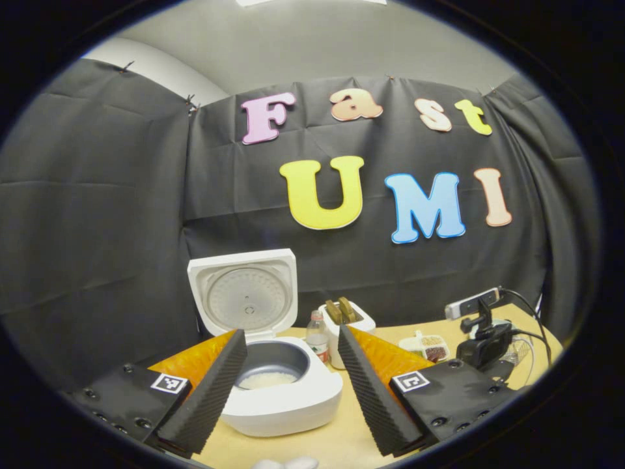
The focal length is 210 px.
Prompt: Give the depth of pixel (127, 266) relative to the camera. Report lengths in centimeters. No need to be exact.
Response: 55 centimeters.

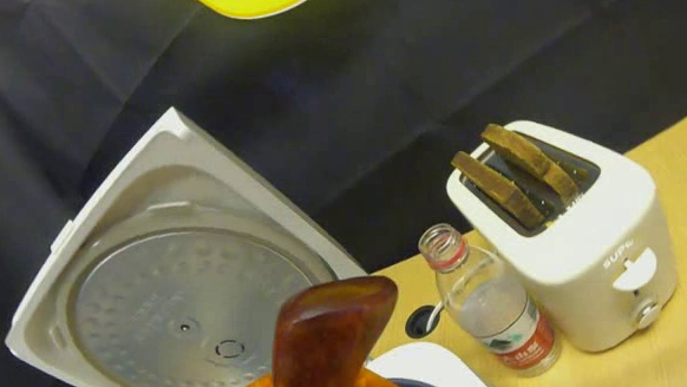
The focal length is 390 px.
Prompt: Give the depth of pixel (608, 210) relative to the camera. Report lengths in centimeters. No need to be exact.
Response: 21 centimeters.

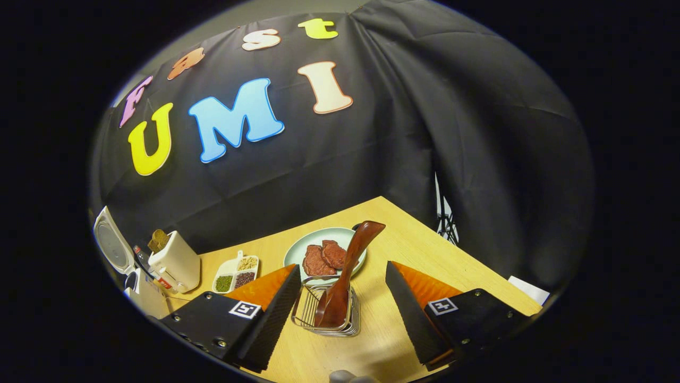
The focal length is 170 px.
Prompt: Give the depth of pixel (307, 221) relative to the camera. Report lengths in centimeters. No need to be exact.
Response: 64 centimeters.

